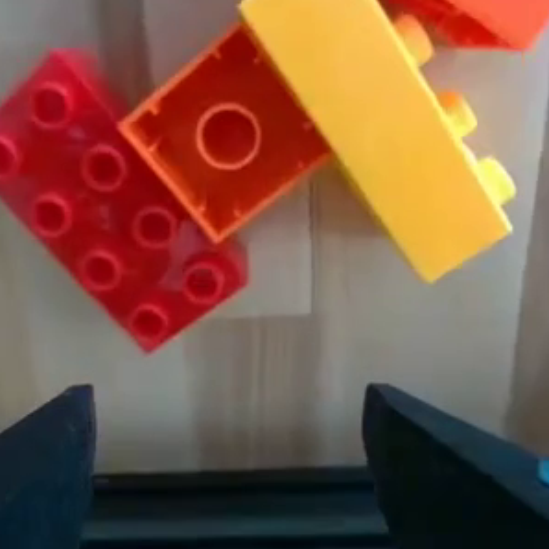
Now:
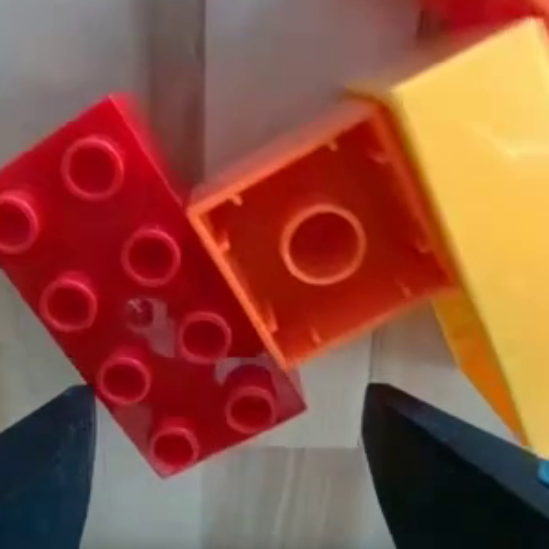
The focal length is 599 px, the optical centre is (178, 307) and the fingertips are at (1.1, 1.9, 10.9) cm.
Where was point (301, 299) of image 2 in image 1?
[221, 183]
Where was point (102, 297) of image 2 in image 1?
[72, 206]
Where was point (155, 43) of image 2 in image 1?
out of view
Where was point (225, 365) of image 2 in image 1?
[175, 247]
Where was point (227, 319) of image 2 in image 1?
[169, 209]
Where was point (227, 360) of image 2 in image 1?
[175, 242]
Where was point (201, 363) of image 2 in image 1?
[156, 248]
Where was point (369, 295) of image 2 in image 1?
[273, 171]
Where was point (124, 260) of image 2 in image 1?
[84, 174]
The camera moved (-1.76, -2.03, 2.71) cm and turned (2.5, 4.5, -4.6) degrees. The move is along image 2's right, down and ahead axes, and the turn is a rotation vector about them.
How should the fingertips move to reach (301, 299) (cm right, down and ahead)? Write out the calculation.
Same point in image 1: (221, 183)
Lens distortion: small
With the camera's turn undone = (221, 183) rotated by (-2.5, -4.5, 4.6) degrees = (182, 212)
Parallax in x = 182 − 301 = -119 px
Pixels from centre = 182 − 178 = 4 px
Depth = (focal length × move right − pixels from centre × move ahead) ÷ parallax = (599 × (-1.76) − 4 × 2.71) ÷ (-119) = (-1054.24 − 10.84) ÷ (-119) = -1065.08 ÷ (-119) = 9.0 cm
Right of the camera = (x − centre x) × depth ÷ focal length = (301 − 178) × 9.0 ÷ 599 = 1.8 cm
Down from the camera = (y − centre y) × depth ÷ focal length = (299 − 307) × 9.0 ÷ 599 = -0.1 cm
From the fingertips = (right, down, depth) − fingertips = (1.8, -0.1, 9.0) − (1.1, 1.9, 10.9) = (0.7, -2.0, -1.9) cm
Between the fingers? no
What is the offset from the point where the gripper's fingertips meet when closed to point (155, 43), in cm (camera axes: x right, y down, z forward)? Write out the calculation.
Same point in image 1: out of view, so can't triangulate
Depth ≈ 10.3 cm
Right of the camera = (x − centre x) × depth ÷ focal length = (155 − 178) × 10.3 ÷ 599 = -0.4 cm
Down from the camera = (y − centre y) × depth ÷ focal length = (43 − 307) × 10.3 ÷ 599 = -4.5 cm
From the fingertips = (right, down, depth) − fingertips = (-0.4, -4.5, 10.3) − (1.1, 1.9, 10.9) = (-1.5, -6.4, -0.6) cm
Between the fingers? no
